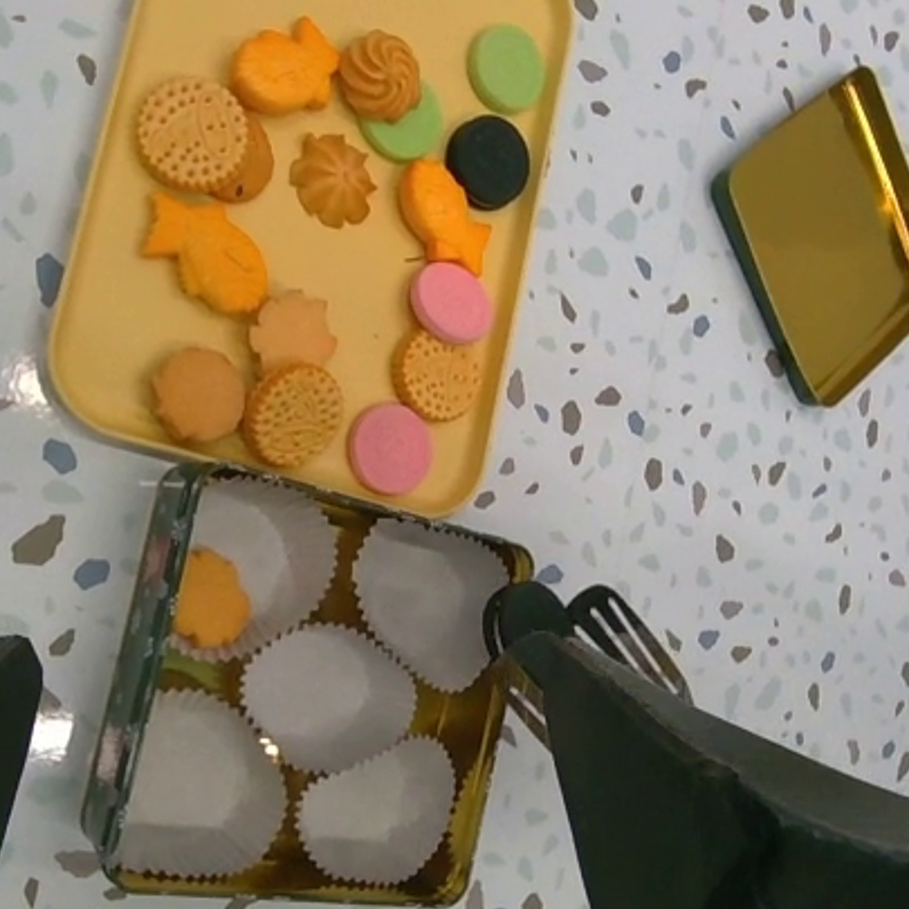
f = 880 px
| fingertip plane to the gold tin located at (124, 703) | 0.09 m |
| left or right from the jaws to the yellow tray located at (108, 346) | left |
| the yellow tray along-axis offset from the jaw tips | 0.22 m |
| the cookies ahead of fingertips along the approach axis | 0.30 m |
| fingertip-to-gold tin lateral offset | 0.08 m left |
